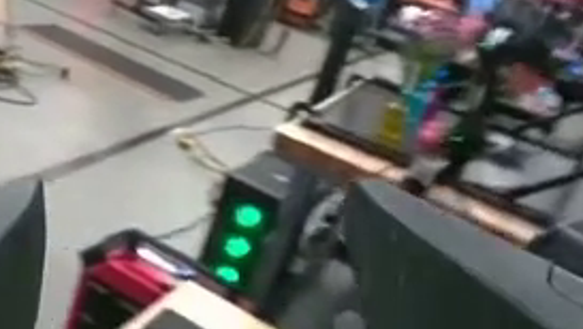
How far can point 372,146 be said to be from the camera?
6.066 ft

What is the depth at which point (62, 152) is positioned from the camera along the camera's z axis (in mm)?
3130

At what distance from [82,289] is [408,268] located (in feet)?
5.904

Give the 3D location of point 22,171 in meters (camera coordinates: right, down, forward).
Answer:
(-1.147, 0.040, 2.828)

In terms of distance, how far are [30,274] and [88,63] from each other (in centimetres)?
452.8

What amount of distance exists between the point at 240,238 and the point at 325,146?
64.9 centimetres

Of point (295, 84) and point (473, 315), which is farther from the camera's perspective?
point (295, 84)

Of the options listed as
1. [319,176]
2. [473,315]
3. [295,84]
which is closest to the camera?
[473,315]

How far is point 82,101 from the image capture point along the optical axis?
148.01 inches

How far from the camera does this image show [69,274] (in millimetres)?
2331

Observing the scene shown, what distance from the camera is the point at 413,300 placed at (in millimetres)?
91

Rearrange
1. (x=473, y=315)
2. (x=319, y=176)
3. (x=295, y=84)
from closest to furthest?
(x=473, y=315)
(x=319, y=176)
(x=295, y=84)

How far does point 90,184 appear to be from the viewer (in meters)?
2.959

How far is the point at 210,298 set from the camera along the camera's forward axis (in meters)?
0.924

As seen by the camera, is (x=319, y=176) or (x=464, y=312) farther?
(x=319, y=176)

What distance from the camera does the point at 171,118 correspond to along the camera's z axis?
13.075 feet

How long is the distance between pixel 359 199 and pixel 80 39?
500.1cm

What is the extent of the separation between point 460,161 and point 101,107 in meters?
2.464

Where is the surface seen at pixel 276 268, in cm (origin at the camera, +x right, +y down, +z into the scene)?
(-5.6, 30.7, 215.8)

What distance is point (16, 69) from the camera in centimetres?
382.5

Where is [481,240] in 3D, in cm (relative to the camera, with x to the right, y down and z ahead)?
(2.2, 0.9, 8.9)

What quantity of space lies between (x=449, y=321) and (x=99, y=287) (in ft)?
5.806
